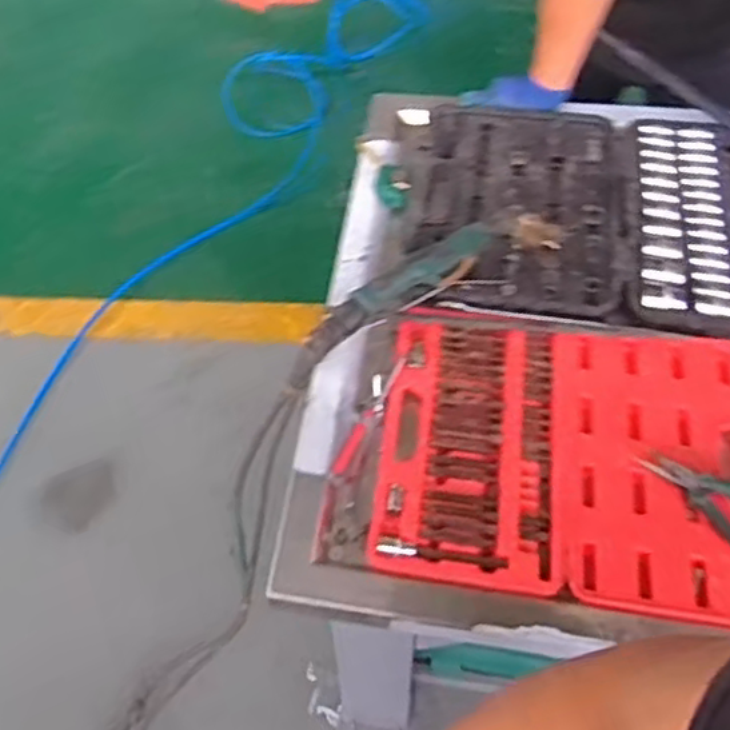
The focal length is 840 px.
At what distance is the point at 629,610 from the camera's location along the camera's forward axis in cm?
78.6

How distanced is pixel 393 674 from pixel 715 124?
85.0 centimetres

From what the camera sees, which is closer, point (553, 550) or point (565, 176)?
point (553, 550)

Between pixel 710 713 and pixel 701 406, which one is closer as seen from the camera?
pixel 710 713

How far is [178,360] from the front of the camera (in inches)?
71.55

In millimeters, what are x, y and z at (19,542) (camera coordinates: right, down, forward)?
(-645, 327, 1550)

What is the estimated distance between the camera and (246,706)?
4.438 feet

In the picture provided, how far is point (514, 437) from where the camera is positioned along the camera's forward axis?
89.5 centimetres

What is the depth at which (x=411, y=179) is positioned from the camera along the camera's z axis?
1096mm

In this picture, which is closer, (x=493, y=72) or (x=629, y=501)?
(x=629, y=501)

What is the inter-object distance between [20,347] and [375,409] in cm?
133.1

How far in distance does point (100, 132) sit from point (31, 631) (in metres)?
1.404

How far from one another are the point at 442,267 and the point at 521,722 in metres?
0.614

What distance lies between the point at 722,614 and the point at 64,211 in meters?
1.893

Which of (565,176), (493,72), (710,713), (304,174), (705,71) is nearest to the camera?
(710,713)

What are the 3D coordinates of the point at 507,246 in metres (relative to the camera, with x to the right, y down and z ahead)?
(0.167, -0.143, 1.009)

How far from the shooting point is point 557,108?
3.779 feet

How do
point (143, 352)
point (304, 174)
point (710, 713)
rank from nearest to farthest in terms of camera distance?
point (710, 713) → point (143, 352) → point (304, 174)

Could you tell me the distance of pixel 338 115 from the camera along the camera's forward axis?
2.205 m

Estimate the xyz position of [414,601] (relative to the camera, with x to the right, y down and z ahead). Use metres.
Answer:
(0.043, 0.215, 0.805)

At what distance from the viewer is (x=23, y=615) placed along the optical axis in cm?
144.0

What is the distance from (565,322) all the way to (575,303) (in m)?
0.027

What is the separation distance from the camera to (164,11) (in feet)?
7.853
